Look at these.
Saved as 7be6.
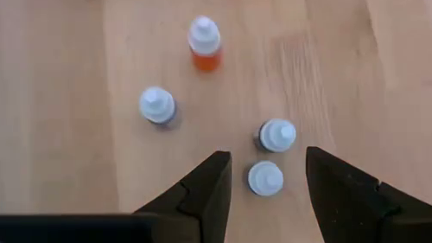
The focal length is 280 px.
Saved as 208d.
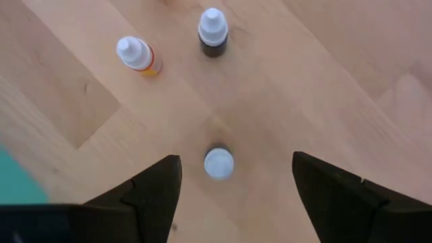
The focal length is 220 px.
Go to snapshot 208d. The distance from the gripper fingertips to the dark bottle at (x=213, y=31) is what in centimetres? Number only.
7.2
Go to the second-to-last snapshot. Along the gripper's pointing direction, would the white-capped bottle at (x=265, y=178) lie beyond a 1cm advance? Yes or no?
yes
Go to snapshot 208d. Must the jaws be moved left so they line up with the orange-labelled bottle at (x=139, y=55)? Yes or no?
yes
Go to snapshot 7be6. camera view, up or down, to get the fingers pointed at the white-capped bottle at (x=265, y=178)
down
